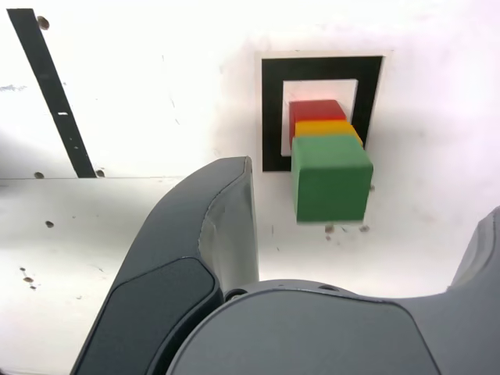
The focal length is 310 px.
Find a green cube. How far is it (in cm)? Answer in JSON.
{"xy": [335, 180], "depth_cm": 18.1}
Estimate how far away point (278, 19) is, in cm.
22.8
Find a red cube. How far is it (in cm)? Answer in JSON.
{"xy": [316, 111], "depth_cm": 24.4}
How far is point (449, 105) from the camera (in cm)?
26.2
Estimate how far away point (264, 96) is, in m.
0.261
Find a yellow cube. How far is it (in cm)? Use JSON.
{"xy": [323, 127], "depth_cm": 21.9}
